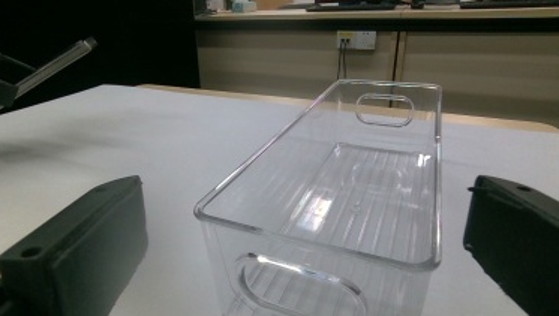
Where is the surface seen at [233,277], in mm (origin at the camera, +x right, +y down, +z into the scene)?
(-22, 56, 151)

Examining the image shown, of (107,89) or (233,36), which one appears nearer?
(107,89)

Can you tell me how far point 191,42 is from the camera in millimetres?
1406

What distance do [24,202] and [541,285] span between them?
0.359 m

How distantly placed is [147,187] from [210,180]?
59mm

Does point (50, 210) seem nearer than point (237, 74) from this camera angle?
Yes

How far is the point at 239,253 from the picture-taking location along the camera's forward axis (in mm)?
141

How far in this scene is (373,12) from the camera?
4.109ft

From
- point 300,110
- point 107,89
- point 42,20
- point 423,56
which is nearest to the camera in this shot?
point 300,110

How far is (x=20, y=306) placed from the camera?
0.163ft

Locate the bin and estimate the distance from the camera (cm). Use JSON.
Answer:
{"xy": [310, 243], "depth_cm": 12.3}

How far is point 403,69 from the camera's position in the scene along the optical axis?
1445mm

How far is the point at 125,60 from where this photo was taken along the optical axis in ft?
4.445

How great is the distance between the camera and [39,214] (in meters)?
0.269

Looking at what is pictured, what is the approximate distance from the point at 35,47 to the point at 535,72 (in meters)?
1.795

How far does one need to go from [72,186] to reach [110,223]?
0.989ft

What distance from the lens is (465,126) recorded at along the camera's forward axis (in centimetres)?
39.9

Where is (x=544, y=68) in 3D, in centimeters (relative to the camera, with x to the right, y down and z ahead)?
(100.5, -34.1, 124.4)
